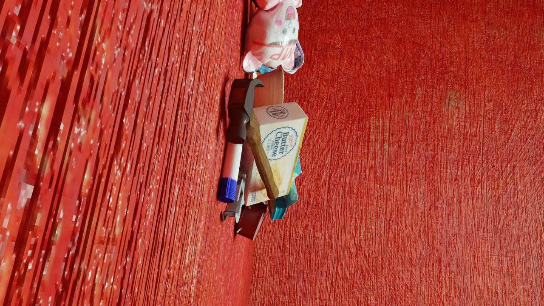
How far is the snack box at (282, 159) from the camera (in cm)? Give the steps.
Edge pixels: (282, 103), (256, 203)
Actual size across the view ≈ 20.5 cm
Size in the image = sqrt((282 - 256)^2 + (203 - 103)^2) = 103 px
Focal length ≈ 390 px
Depth = focal length * actual size / size in the image = 390 * 20.5 / 103 = 77.6 cm
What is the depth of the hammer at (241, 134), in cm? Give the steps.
Edge pixels: (256, 78), (269, 198)
Actual size across the view ≈ 19.7 cm
Size in the image = sqrt((269 - 256)^2 + (198 - 78)^2) = 121 px
Depth = focal length * actual size / size in the image = 390 * 19.7 / 121 = 63.5 cm
